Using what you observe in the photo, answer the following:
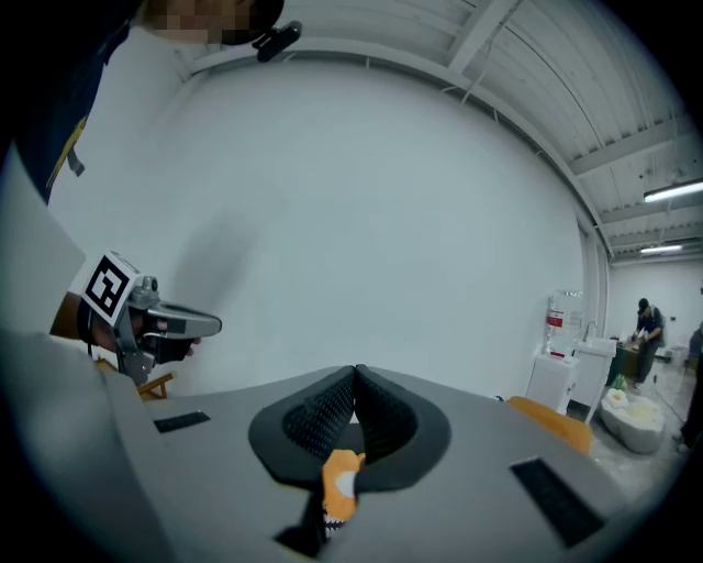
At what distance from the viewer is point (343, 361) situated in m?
0.608

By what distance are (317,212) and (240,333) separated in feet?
1.866

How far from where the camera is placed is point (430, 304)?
2.217 ft

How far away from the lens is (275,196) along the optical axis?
608 millimetres

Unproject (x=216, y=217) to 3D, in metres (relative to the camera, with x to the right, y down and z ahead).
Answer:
(-0.591, -0.278, 0.567)

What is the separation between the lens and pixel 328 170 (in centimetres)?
64.5

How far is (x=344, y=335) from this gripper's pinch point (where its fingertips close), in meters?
0.533

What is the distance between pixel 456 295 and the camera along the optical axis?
27.51 inches

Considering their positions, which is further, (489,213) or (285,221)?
(489,213)

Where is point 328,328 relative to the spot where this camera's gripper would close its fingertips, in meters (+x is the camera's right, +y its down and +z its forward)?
(-0.091, 0.121, 0.504)

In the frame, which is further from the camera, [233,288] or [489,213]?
[489,213]

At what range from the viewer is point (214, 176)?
0.568 meters

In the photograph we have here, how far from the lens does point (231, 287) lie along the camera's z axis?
1.855 feet

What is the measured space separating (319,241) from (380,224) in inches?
10.24

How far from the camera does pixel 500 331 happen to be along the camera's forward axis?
0.734 m

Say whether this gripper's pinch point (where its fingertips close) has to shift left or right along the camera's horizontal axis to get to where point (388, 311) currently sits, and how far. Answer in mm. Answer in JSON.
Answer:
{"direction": "right", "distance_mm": 139}

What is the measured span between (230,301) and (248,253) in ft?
0.669

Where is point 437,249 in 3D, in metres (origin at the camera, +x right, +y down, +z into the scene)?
(0.372, -0.149, 0.699)

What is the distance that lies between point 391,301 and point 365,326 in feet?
0.464

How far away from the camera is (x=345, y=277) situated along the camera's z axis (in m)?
0.631

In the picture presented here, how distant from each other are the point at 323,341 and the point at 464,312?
646mm

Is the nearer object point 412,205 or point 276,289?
point 276,289

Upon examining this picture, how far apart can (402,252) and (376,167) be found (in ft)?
1.366

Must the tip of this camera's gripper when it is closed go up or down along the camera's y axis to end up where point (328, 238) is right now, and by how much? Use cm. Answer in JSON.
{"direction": "up", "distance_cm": 22.4}

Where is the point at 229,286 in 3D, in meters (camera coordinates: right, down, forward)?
(-0.495, 0.017, 0.564)
